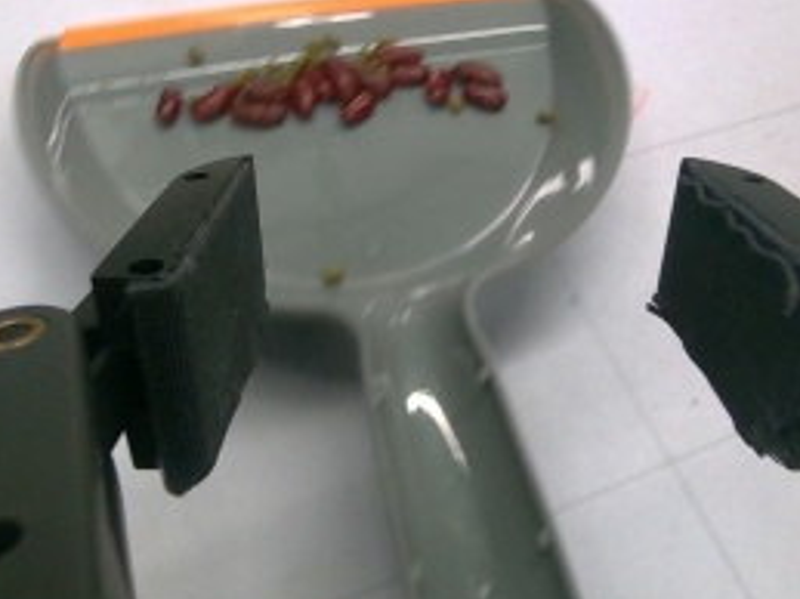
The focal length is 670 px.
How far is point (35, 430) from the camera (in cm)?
6.0
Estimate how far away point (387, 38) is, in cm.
24.1
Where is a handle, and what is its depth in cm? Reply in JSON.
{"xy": [489, 591], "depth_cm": 14.9}
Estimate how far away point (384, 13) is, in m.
0.246
